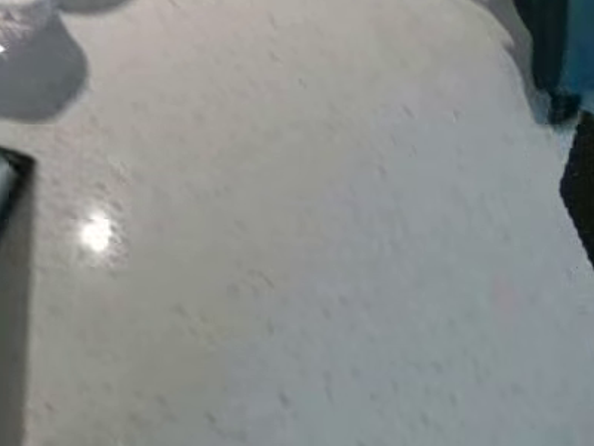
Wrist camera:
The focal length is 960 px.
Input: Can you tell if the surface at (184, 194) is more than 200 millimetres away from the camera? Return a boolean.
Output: true
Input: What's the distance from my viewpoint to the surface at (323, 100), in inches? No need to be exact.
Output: 18 inches
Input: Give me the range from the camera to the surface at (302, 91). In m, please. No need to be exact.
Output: 0.45 metres
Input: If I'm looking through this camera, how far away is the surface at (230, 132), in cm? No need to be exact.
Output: 43 centimetres
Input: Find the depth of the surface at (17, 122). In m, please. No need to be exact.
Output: 0.40 metres
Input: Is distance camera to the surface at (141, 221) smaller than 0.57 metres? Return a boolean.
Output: true
